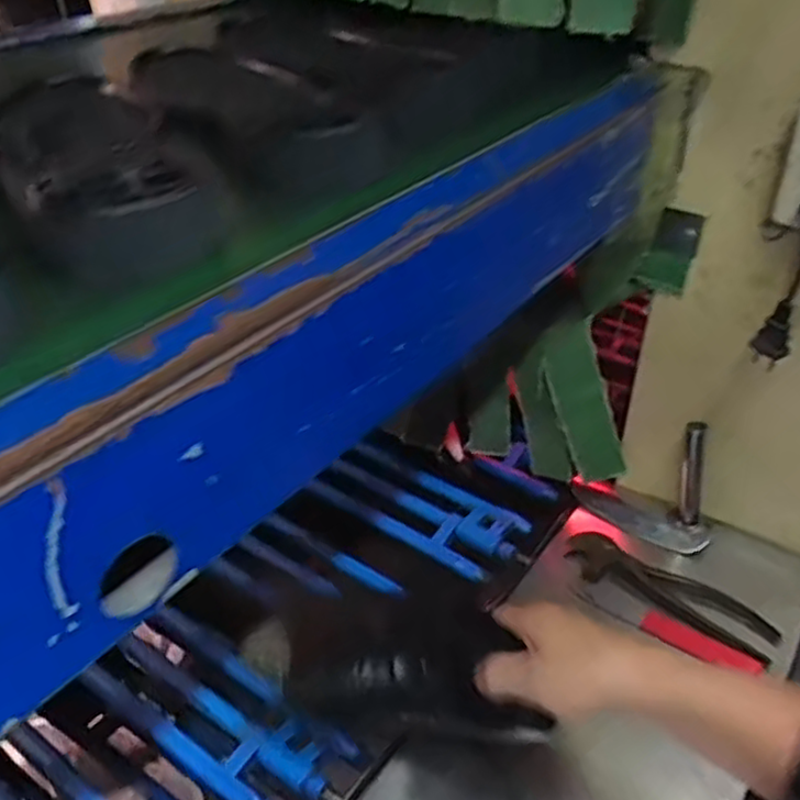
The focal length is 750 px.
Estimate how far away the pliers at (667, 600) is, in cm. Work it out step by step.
Edge pixels: (567, 543), (775, 644)
Physical size across the line of sight ~ 20.6 cm
Apparent size = sqrt((775 - 567)**2 + (644 - 543)**2) = 231 px
Distance = focal length * physical size / apparent size = 750 * 20.6 / 231 = 66.9 cm
